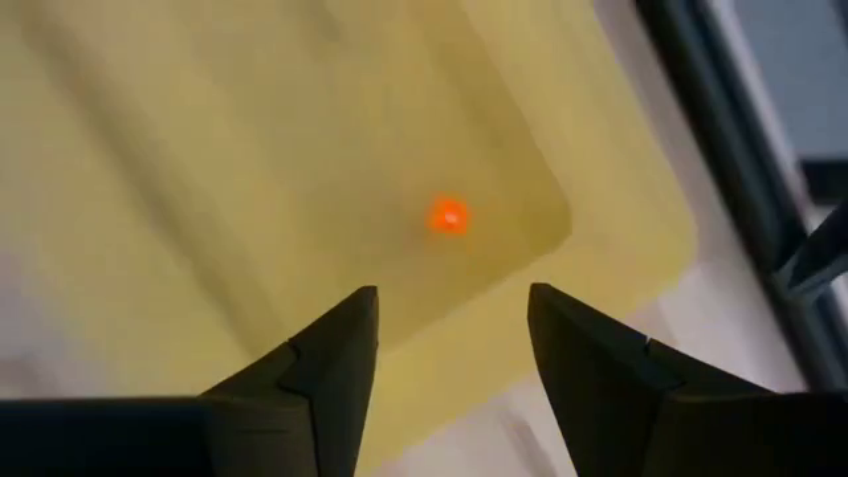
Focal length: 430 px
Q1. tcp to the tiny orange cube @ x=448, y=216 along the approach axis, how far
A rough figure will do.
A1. Around 4 in.

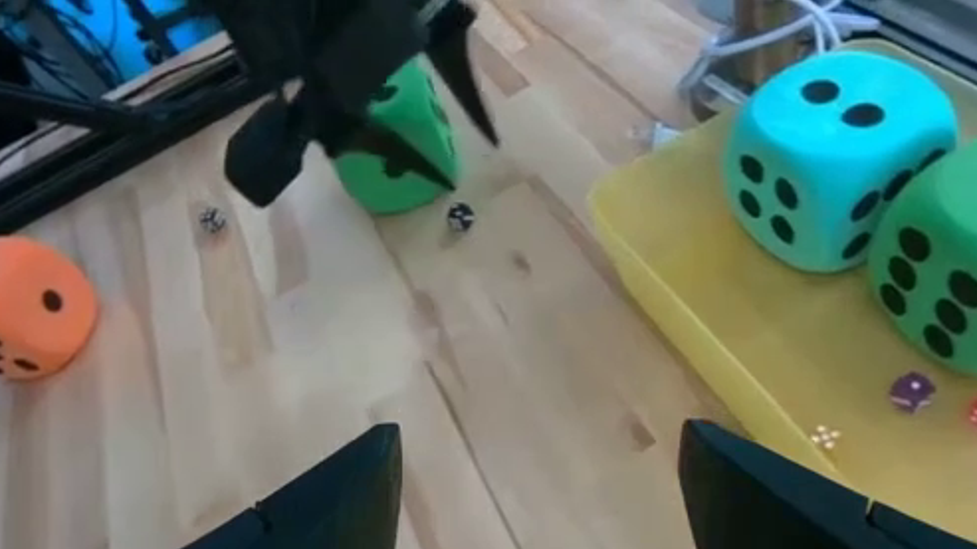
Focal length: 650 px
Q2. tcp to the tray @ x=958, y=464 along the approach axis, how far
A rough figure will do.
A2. Around 6 in.

